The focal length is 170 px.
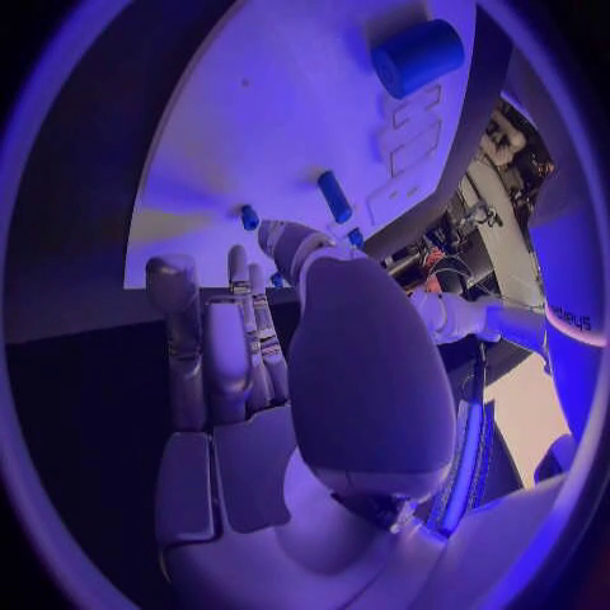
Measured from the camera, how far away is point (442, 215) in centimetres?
51.1

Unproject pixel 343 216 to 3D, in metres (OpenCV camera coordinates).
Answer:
(0.034, -0.057, 0.132)

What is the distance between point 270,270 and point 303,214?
0.369ft

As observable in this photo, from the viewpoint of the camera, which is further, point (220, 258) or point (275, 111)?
point (220, 258)

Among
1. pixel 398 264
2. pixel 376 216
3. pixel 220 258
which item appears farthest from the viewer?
pixel 398 264

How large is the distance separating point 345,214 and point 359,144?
0.062m

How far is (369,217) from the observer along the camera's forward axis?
272mm

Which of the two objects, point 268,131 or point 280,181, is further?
point 280,181

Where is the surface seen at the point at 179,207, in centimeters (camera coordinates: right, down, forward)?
(-9.0, -5.6, 10.0)

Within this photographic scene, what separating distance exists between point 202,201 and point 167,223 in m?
0.032

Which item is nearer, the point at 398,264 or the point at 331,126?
the point at 331,126

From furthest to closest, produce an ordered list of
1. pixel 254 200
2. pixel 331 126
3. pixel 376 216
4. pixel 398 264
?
pixel 398 264
pixel 376 216
pixel 254 200
pixel 331 126

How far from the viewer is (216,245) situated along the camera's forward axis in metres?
0.160

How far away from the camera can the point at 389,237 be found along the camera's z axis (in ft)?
1.443

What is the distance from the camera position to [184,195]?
0.095m

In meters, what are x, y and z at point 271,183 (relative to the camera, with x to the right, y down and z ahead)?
(-0.026, -0.080, 0.129)

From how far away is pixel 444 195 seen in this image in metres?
0.333

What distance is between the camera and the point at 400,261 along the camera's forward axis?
160.6cm

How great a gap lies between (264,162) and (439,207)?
0.566 meters

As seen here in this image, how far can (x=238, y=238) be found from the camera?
16.9 centimetres

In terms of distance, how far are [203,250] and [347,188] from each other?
16.9cm

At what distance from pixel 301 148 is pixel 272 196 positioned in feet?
0.144

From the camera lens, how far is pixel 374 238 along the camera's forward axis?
388mm
